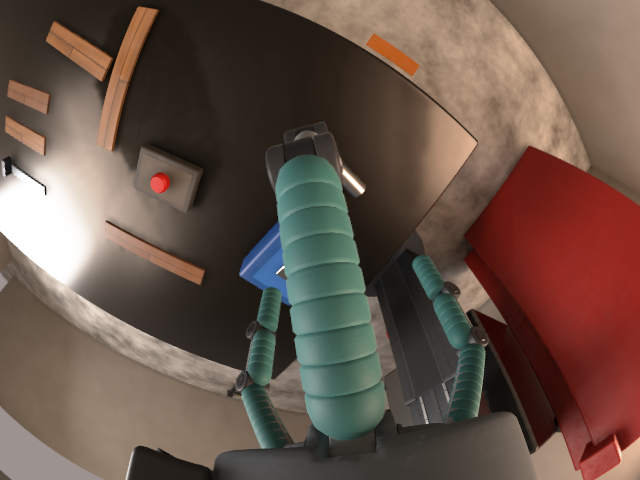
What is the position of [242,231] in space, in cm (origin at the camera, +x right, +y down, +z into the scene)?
(-14.9, -1.6, 45.8)

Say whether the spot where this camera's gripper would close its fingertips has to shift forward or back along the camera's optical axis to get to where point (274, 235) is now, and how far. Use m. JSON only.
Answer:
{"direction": "forward", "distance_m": 0.230}

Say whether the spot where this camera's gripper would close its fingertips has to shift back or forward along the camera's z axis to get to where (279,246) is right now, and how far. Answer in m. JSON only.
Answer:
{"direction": "forward", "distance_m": 0.238}

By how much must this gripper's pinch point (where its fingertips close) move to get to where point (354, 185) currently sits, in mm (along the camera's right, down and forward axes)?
(43, -88, 210)

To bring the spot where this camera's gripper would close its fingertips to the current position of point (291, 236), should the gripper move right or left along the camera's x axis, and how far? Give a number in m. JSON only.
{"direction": "left", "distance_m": 0.018}

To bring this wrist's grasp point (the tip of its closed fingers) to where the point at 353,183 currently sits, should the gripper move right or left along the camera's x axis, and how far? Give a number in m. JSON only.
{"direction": "right", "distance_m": 0.041}

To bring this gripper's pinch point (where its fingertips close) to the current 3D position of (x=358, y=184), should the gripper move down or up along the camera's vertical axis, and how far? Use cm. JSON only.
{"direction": "up", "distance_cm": 9.0}

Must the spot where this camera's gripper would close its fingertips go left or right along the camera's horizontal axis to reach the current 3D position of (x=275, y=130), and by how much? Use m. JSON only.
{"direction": "left", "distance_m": 0.083}

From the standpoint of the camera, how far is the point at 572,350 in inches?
20.01

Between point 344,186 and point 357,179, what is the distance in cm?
2.4

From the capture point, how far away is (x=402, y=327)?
2.878ft

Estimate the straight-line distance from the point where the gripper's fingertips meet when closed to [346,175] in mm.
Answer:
228

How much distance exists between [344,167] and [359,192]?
0.159ft

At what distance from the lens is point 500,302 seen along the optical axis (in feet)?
3.497

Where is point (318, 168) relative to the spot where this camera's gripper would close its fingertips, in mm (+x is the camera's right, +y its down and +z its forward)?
(-13, -17, -123)

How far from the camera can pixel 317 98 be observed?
33.5 centimetres

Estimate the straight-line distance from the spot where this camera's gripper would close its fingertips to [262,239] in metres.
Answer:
0.302

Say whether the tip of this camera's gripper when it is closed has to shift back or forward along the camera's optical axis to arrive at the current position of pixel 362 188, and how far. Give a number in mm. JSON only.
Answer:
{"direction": "forward", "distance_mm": 216}

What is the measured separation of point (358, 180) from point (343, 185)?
26 millimetres

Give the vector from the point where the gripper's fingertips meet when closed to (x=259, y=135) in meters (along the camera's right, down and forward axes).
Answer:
(-0.109, -0.168, 0.187)
